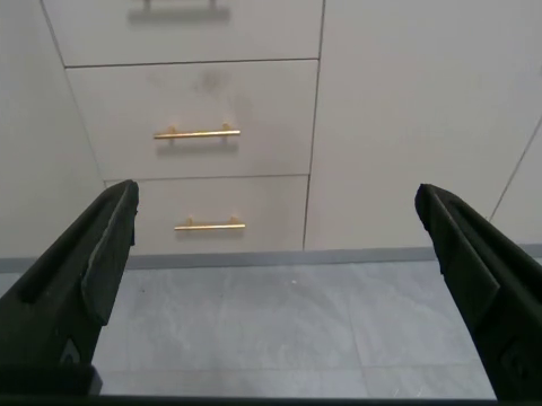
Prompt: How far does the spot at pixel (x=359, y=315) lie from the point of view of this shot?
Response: about 866 mm

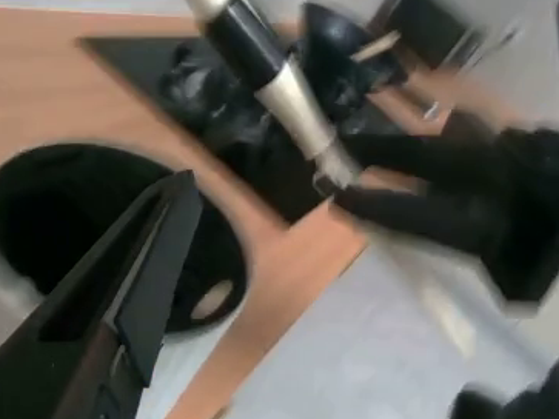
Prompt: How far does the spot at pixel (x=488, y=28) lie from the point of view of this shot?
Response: about 2001 mm

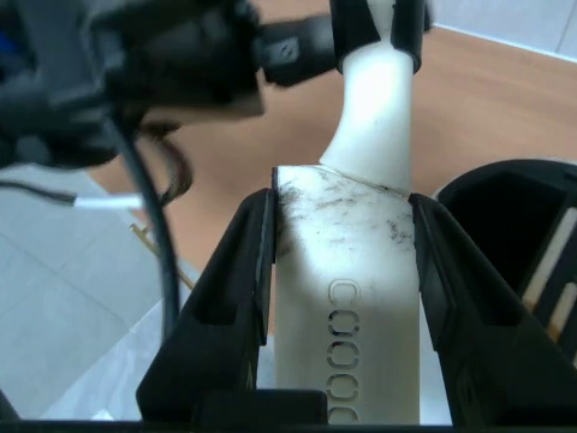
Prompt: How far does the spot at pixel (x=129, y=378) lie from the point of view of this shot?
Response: about 1197 mm

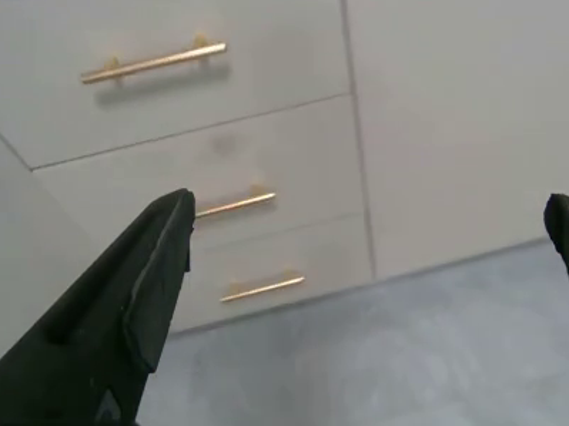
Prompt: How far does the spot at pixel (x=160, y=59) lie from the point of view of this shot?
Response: about 506 mm

